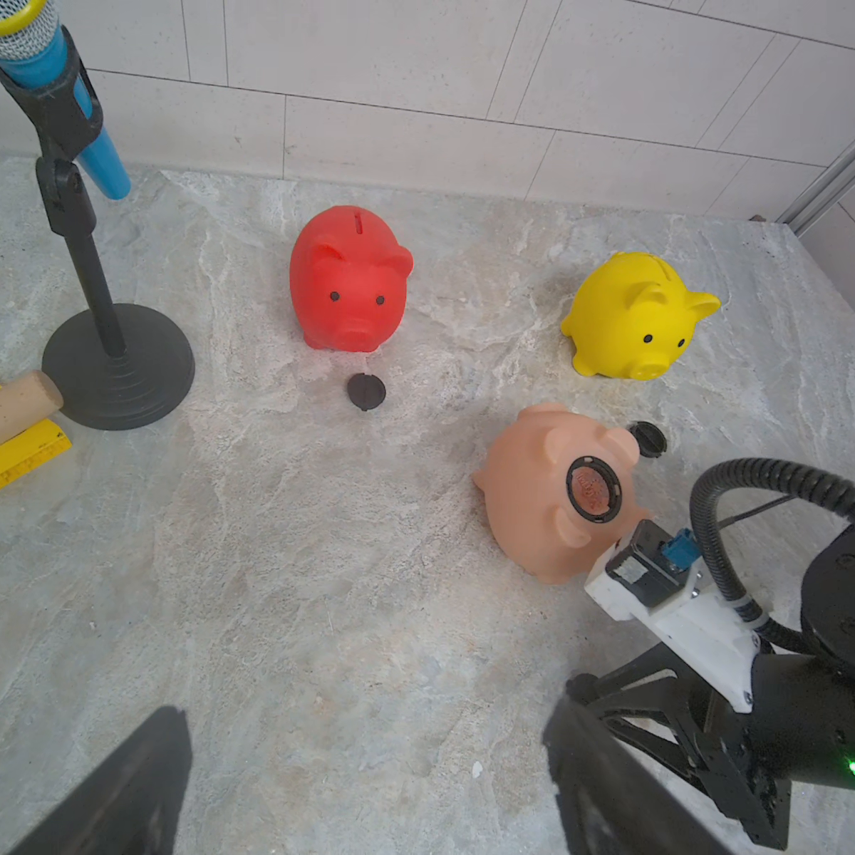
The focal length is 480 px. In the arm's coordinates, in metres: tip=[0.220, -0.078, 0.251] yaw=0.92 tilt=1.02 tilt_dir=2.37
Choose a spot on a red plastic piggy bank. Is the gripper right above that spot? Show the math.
Red plastic piggy bank: at (352, 265)
Going straight down, the gripper lands at: (295, 742)
Offset right in the picture ~ 0.013 m
Offset up in the picture ~ 0.299 m
Picture right, in the arm's axes = (cos(yaw), sin(yaw)) = (cos(0.92), sin(0.92)) = (0.606, 0.796)
Picture up, in the arm's axes = (-sin(yaw), cos(yaw)) = (-0.796, 0.606)
Move = offset right * picture right + offset up * picture up = 0.013 * (0.606, 0.796) + 0.299 * (-0.796, 0.606) = (-0.230, 0.192) m
Target = tip + move = (0.220, -0.078) + (-0.230, 0.192) = (-0.010, 0.114) m
Length of the move = sqrt((-0.230)**2 + 0.192**2) = 0.300 m
Lined up (within 0.02 m)? 0.300 >= 0.02, so no
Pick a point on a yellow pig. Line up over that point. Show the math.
Yellow pig: at (632, 318)
Going straight down, the gripper lands at: (295, 742)
Offset right in the picture ~ 0.273 m
Offset up in the picture ~ 0.311 m
Picture right, in the arm's axes = (cos(yaw), sin(yaw)) = (cos(0.92), sin(0.92)) = (0.606, 0.796)
Picture up, in the arm's axes = (-sin(yaw), cos(yaw)) = (-0.796, 0.606)
Move = offset right * picture right + offset up * picture up = 0.273 * (0.606, 0.796) + 0.311 * (-0.796, 0.606) = (-0.082, 0.406) m
Target = tip + move = (0.220, -0.078) + (-0.082, 0.406) = (0.138, 0.328) m
Length of the move = sqrt((-0.082)**2 + 0.406**2) = 0.414 m
Lined up to begin with (within 0.02 m)? 0.414 >= 0.02, so no
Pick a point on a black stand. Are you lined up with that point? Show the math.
Black stand: at (119, 354)
Going straight down, the gripper lands at: (295, 742)
Offset right in the picture ~ -0.158 m
Offset up in the picture ~ 0.243 m
Picture right, in the arm's axes = (cos(yaw), sin(yaw)) = (cos(0.92), sin(0.92)) = (0.606, 0.796)
Picture up, in the arm's axes = (-sin(yaw), cos(yaw)) = (-0.796, 0.606)
Move = offset right * picture right + offset up * picture up = -0.158 * (0.606, 0.796) + 0.243 * (-0.796, 0.606) = (-0.289, 0.021) m
Target = tip + move = (0.220, -0.078) + (-0.289, 0.021) = (-0.069, -0.057) m
Length of the move = sqrt((-0.289)**2 + 0.021**2) = 0.290 m
Lined up (within 0.02 m)? 0.290 >= 0.02, so no
